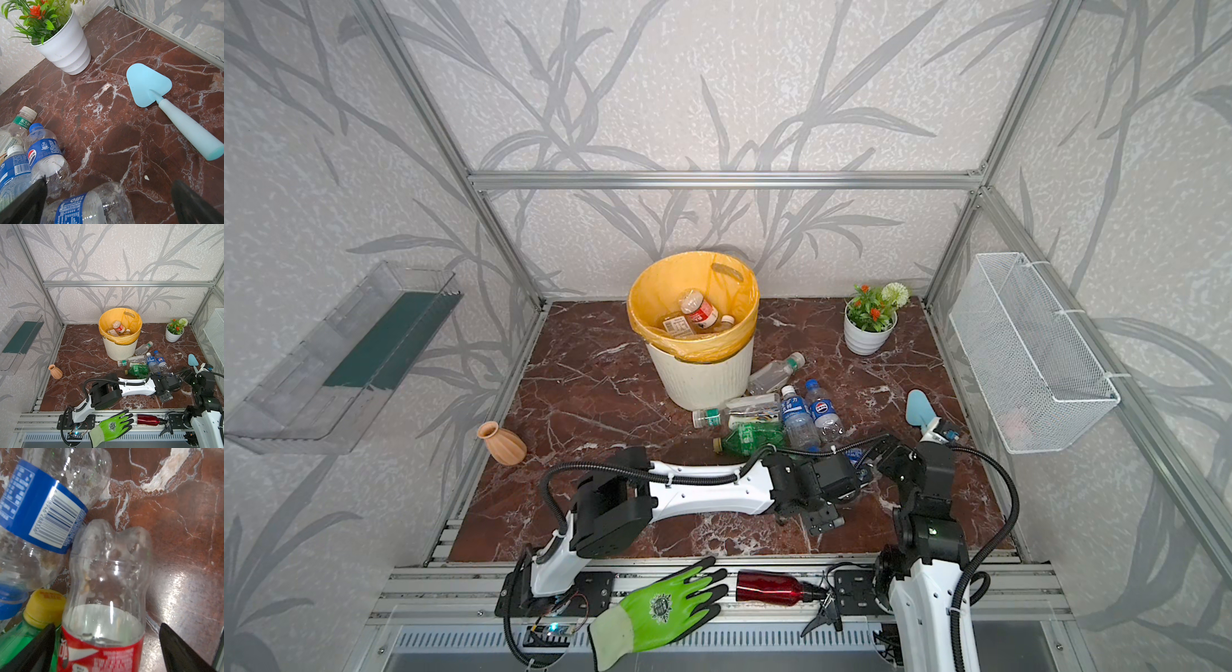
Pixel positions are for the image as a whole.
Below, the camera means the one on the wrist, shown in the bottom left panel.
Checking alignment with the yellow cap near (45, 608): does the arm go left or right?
The yellow cap near (45, 608) is positioned to the gripper's left.
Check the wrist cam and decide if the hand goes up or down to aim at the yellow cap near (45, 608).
As shown by the wrist cam, the gripper reaches the yellow cap near (45, 608) in aim by moving up.
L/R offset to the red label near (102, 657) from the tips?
To line the gripper up with the red label near (102, 657), it needs to move 0.002 m to the left.
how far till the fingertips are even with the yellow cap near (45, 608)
Measured along the approach axis, the fingertips are short of the yellow cap near (45, 608) by 0.008 m.
